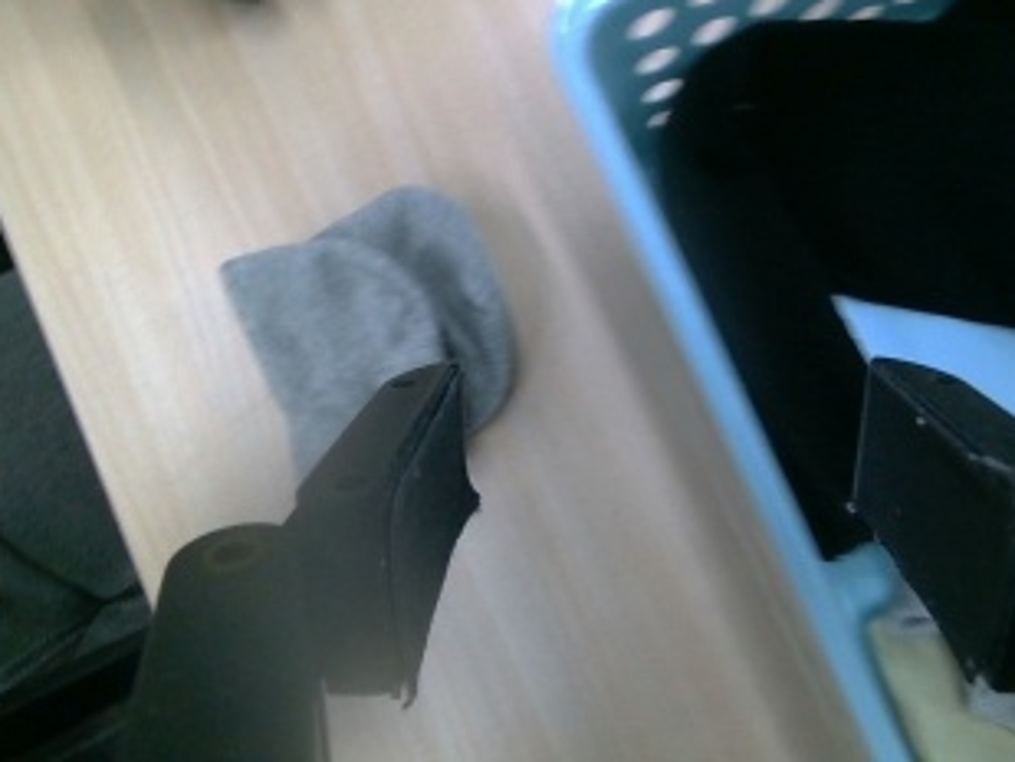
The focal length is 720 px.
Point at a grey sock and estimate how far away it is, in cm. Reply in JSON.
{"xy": [366, 303], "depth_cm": 20.9}
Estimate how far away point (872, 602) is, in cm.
20.5
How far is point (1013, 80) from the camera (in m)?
0.195
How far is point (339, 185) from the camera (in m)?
0.238
